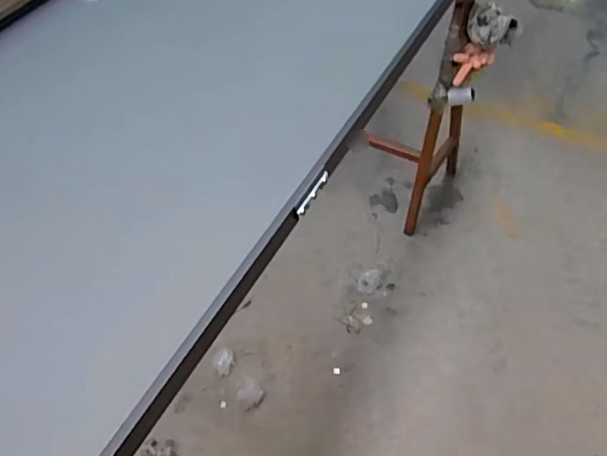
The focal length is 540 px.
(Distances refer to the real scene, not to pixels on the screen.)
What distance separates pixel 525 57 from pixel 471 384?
4.948ft

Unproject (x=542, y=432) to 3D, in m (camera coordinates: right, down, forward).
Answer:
(0.669, 0.571, 1.399)

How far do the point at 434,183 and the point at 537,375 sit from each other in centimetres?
77.8

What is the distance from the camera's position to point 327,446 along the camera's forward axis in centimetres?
138.6

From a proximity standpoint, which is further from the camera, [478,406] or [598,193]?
[598,193]

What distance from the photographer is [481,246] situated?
5.833 feet

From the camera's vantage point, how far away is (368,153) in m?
2.042

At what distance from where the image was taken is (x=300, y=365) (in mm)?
1551

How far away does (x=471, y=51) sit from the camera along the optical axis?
1399 mm

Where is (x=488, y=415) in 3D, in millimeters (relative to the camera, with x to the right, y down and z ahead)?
(530, 535, 1454)

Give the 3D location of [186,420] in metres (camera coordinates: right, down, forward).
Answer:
(-0.316, 0.529, 1.488)

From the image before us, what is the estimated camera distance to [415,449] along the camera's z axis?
1350 mm

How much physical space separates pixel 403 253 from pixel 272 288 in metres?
0.450

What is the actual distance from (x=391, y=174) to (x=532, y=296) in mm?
686

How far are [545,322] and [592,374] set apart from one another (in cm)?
20.3

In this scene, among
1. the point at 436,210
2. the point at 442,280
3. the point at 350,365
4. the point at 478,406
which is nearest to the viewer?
the point at 478,406

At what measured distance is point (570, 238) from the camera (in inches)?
66.51

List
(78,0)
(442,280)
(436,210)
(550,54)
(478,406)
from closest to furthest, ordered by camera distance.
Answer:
(78,0) < (478,406) < (442,280) < (436,210) < (550,54)

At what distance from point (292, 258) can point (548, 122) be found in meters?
1.314

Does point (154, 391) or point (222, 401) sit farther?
point (222, 401)

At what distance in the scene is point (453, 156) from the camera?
1.932m

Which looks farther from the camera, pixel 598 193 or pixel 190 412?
pixel 598 193

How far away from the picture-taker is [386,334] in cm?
158.5
